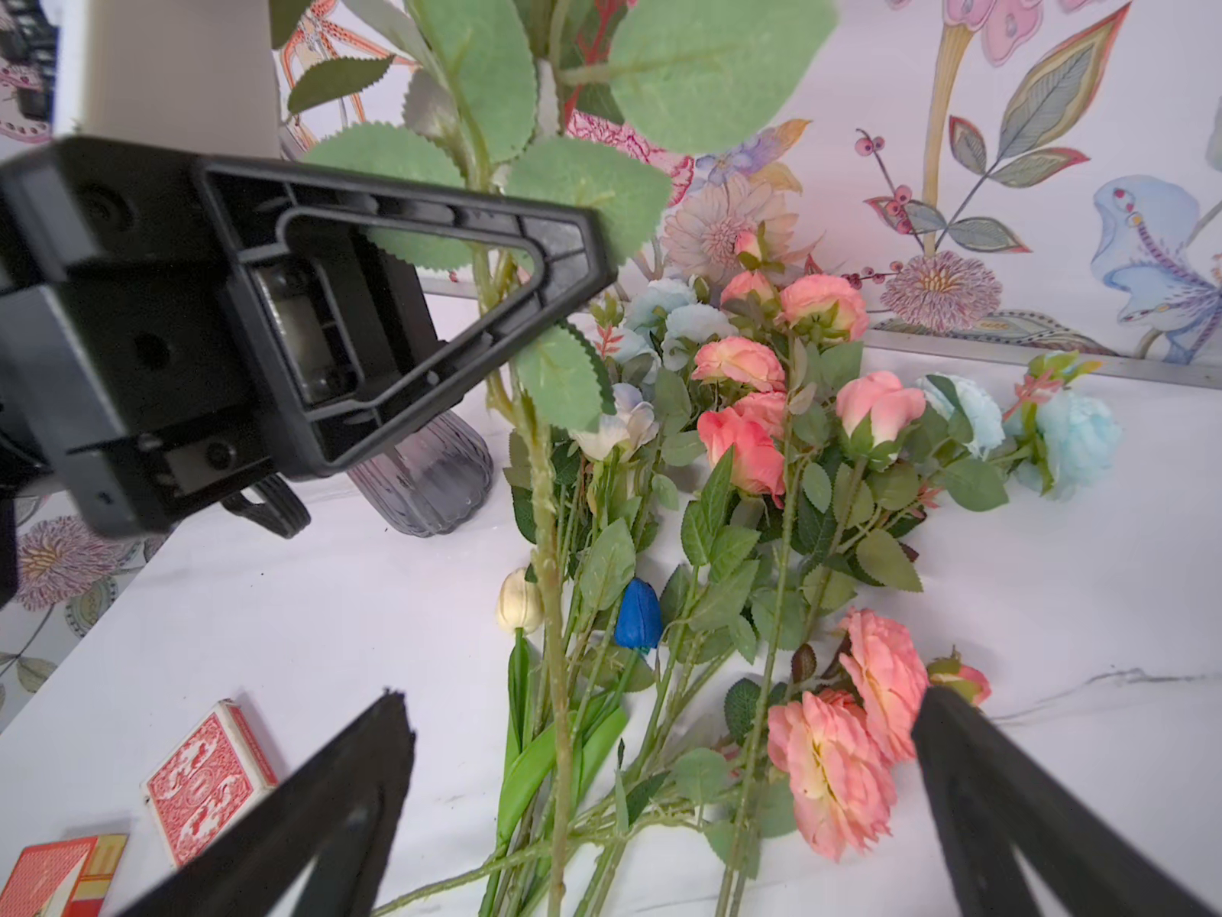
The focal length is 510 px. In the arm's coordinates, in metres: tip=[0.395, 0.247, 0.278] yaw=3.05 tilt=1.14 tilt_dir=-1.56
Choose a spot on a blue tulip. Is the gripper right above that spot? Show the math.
Blue tulip: pixel (638, 614)
Where the gripper would land: (757, 826)
Gap right in the image ~ -0.066 m
Gap up in the image ~ 0.108 m
Image right, in the arm's axes = (cos(yaw), sin(yaw)) = (cos(3.05), sin(3.05)) = (-0.996, 0.091)
Image up, in the arm's axes = (-sin(yaw), cos(yaw)) = (-0.091, -0.996)
Move = gap right * image right + gap up * image up = -0.066 * (-0.996, 0.091) + 0.108 * (-0.091, -0.996) = (0.056, -0.114) m
New position = tip + move = (0.395, 0.247) + (0.056, -0.114) = (0.451, 0.133) m
Distance to move = sqrt(0.056**2 + (-0.114)**2) = 0.127 m
Lined up (within 0.02 m)? 0.127 >= 0.02, so no
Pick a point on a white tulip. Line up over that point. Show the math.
White tulip: pixel (518, 603)
Where the gripper would land: (757, 826)
Gap right in the image ~ -0.157 m
Gap up in the image ~ 0.124 m
Image right, in the arm's axes = (cos(yaw), sin(yaw)) = (cos(3.05), sin(3.05)) = (-0.996, 0.091)
Image up, in the arm's axes = (-sin(yaw), cos(yaw)) = (-0.091, -0.996)
Move = gap right * image right + gap up * image up = -0.157 * (-0.996, 0.091) + 0.124 * (-0.091, -0.996) = (0.145, -0.138) m
New position = tip + move = (0.395, 0.247) + (0.145, -0.138) = (0.540, 0.109) m
Distance to move = sqrt(0.145**2 + (-0.138)**2) = 0.200 m
Lined up already (within 0.02 m)? 0.200 >= 0.02, so no
